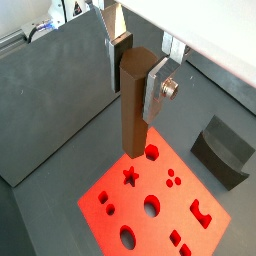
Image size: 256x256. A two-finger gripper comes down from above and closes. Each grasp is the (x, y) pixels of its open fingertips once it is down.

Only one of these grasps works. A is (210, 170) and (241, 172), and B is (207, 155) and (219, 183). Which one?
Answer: A

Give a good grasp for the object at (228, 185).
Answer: [[229, 163], [244, 193]]

